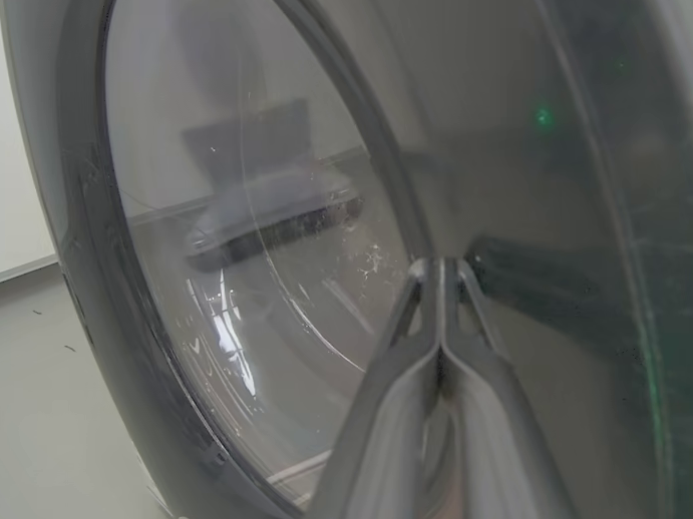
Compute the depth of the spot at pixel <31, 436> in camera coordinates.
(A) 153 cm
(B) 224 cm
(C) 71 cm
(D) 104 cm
C
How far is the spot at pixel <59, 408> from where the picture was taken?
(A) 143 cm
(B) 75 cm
B
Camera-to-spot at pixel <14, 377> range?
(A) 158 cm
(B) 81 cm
B
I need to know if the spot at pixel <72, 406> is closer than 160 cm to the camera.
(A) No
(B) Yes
B
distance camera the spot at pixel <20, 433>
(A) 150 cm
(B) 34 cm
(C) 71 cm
C
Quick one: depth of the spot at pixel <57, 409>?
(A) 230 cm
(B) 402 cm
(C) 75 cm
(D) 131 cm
C
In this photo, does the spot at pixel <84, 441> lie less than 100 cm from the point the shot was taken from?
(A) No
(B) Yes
B
